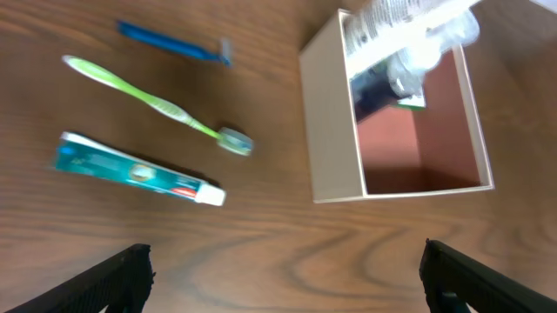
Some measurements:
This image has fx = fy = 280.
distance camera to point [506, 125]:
53.1 centimeters
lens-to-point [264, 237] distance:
30.0 centimeters
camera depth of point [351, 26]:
28.1 centimeters
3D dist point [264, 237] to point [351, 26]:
23.4 centimeters
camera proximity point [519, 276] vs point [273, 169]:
Point [273, 169]
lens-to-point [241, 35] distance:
33.9 centimeters
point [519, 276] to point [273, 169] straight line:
45.7 centimeters
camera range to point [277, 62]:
35.1 centimeters
